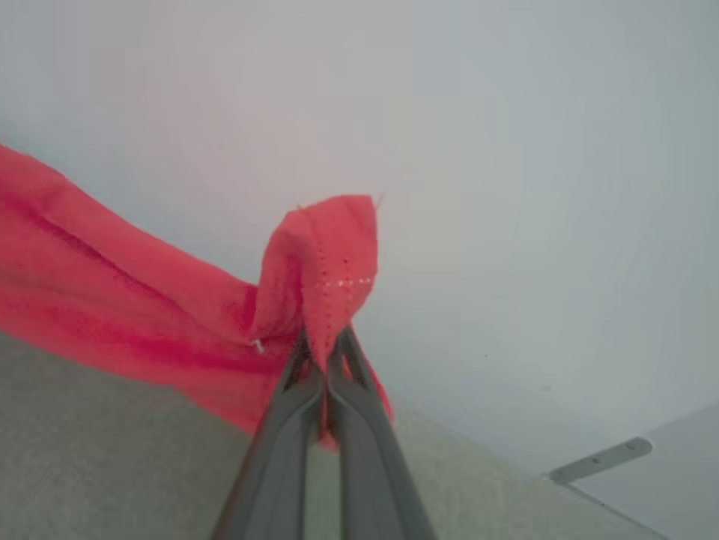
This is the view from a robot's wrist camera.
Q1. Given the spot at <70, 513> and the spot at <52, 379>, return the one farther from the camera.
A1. The spot at <52, 379>

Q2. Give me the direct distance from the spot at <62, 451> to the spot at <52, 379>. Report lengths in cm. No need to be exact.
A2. 4 cm

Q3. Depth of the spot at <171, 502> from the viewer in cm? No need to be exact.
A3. 16 cm

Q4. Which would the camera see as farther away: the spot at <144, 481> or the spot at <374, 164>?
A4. The spot at <374, 164>

